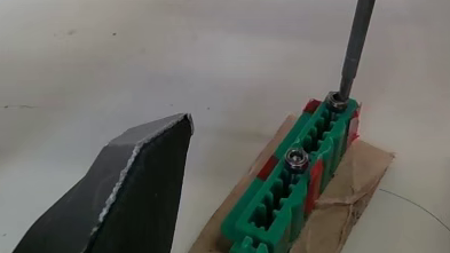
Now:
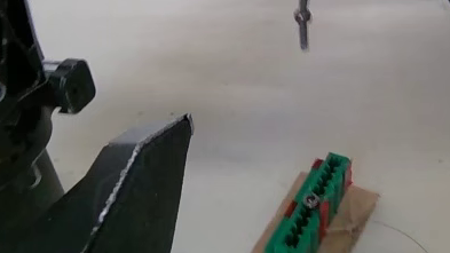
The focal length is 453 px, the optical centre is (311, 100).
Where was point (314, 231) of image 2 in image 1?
[298, 205]
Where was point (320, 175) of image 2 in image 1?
[314, 123]
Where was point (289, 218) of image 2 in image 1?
[263, 181]
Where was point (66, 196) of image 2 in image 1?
on the gripper
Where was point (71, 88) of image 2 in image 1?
out of view
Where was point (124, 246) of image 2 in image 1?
on the gripper
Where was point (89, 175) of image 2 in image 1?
on the gripper
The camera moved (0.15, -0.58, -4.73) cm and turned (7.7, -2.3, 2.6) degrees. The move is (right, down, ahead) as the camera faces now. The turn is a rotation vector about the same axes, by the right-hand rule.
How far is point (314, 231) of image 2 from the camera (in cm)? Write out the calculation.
Match in image 1: (298, 205)
Lens distortion: small
With the camera's turn undone = (298, 205) rotated by (-7.7, 2.3, -2.6) degrees = (322, 272)
Shift in y = 272 - 231 = 41 px
Pixels from centre = 272 - 100 = 172 px
Depth = (focal length · move down - pixels from centre · move ahead) / shift = (453 · (-0.58) - 172 · (-4.73)) / 41 = (-262.74 - (-813.56)) / 41 = 550.82 / 41 = 13.4 cm
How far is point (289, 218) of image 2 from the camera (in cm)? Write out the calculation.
Match in image 1: (263, 181)
Lens distortion: small
With the camera's turn undone = (263, 181) rotated by (-7.7, 2.3, -2.6) degrees = (285, 247)
Shift in y = 247 - 218 = 29 px
Pixels from centre = 247 - 100 = 147 px
Depth = (focal length · move down - pixels from centre · move ahead) / shift = (453 · (-0.58) - 147 · (-4.73)) / 29 = (-262.74 - (-695.31)) / 29 = 432.57 / 29 = 14.9 cm
